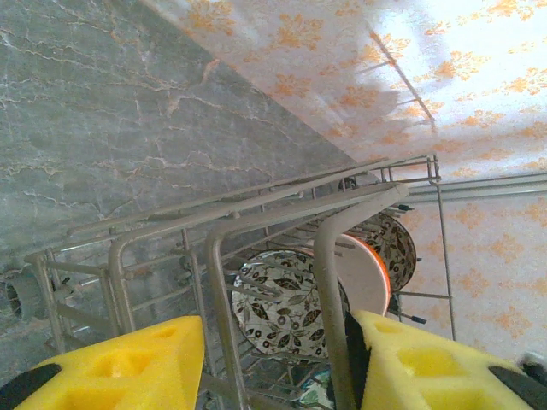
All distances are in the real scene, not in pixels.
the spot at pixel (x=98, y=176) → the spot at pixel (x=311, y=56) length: 26.4 centimeters
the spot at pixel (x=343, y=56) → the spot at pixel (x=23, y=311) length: 38.2 centimeters
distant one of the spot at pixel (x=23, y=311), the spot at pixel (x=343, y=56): The spot at pixel (x=343, y=56)
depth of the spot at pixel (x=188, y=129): 35.2 centimeters
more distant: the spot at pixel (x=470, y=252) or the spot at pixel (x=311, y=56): The spot at pixel (x=470, y=252)
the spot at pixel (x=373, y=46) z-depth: 36.1 centimeters
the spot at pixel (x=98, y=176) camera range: 27.6 centimeters
